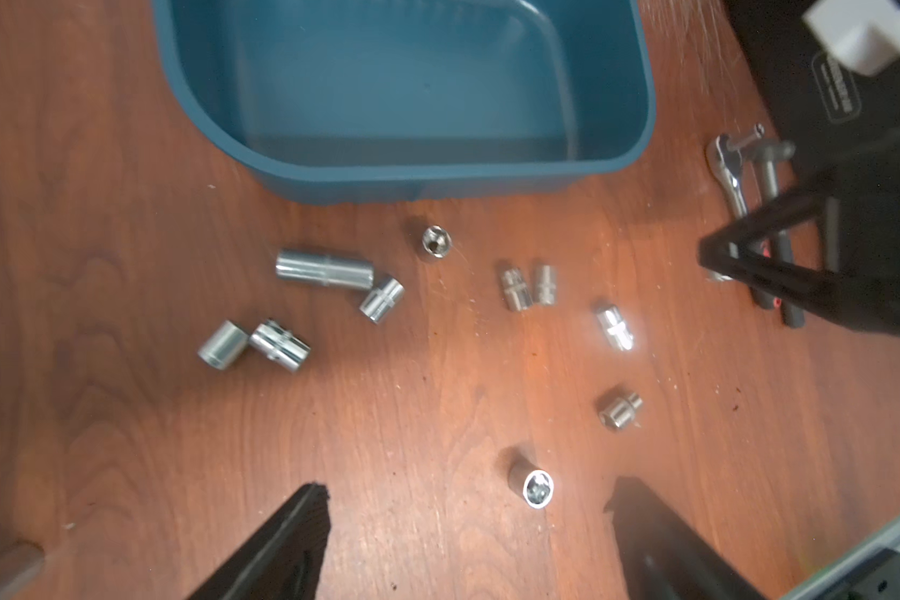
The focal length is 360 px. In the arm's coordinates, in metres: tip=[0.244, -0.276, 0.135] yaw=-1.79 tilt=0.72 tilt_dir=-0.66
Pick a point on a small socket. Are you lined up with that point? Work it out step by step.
Small socket: pixel (515, 288)
Spot straight below the gripper: (400, 410)
Gap right in the image ≈ 0.069 m
Gap up in the image ≈ 0.070 m
Image right, in the arm's axes = (cos(yaw), sin(yaw)) = (cos(-1.79), sin(-1.79)) = (-0.217, -0.976)
Image up, in the arm's axes = (-sin(yaw), cos(yaw)) = (0.976, -0.217)
Move = gap right · image right + gap up · image up = 0.069 · (-0.217, -0.976) + 0.070 · (0.976, -0.217) = (0.053, -0.083) m
Target = tip + move = (0.244, -0.276) + (0.053, -0.083) = (0.297, -0.359) m
Length of the move = √(0.053² + (-0.083)²) = 0.098 m
Lined up (within 0.02 m)? 0.098 ≥ 0.02, so no
